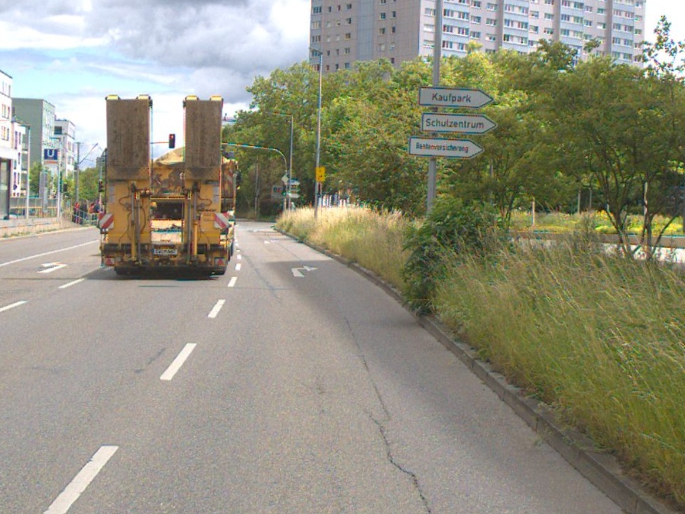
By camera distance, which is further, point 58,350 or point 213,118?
point 213,118

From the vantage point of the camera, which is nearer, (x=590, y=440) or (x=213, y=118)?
(x=590, y=440)

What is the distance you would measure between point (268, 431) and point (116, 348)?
5.18 meters

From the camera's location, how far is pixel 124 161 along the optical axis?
77.9ft

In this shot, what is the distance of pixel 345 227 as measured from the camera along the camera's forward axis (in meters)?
38.5

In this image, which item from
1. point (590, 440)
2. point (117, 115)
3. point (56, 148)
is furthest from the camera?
point (56, 148)

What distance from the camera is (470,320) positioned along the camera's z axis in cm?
1218

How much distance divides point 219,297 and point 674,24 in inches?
324

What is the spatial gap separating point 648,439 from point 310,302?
43.7ft

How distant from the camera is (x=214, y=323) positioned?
16492 millimetres

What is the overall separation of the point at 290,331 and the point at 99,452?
25.2ft

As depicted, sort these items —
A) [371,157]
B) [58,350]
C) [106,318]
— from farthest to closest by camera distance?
[371,157] > [106,318] > [58,350]

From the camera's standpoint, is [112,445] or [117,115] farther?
[117,115]

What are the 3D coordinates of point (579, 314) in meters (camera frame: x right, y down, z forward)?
(1.72, 0.39, 9.00)

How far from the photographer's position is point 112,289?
72.2 ft

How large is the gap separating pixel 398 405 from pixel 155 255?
14.7 metres

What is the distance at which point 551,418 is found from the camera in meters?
8.59

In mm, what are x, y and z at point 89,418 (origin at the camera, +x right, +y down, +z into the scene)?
(-1856, 1124, 9055)

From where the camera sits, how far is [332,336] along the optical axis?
15.0 metres

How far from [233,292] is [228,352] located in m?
8.05

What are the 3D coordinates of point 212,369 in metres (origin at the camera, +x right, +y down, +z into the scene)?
(-1.25, 1.03, 11.82)

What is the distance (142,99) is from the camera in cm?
2379

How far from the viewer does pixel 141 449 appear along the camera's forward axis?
7926 mm
